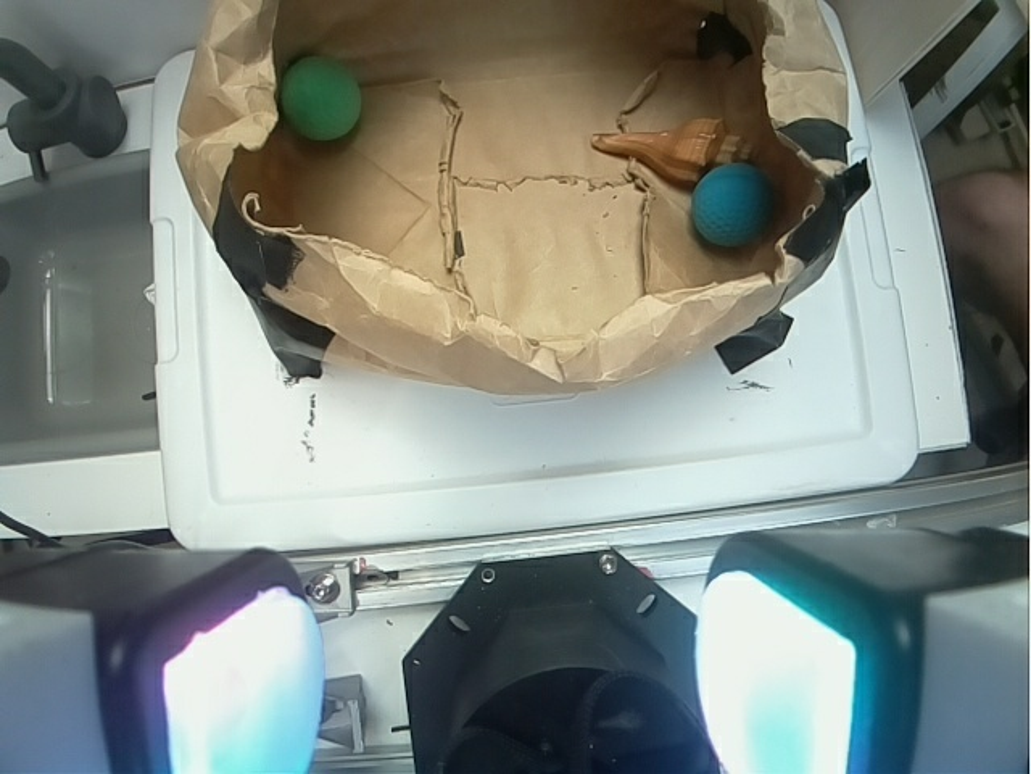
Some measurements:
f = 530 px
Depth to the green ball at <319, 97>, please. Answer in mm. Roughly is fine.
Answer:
261 millimetres
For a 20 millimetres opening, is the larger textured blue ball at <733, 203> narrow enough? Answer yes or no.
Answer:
No
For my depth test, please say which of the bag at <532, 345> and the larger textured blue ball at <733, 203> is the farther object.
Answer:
The larger textured blue ball
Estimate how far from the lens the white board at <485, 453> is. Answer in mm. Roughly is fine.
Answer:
278 millimetres
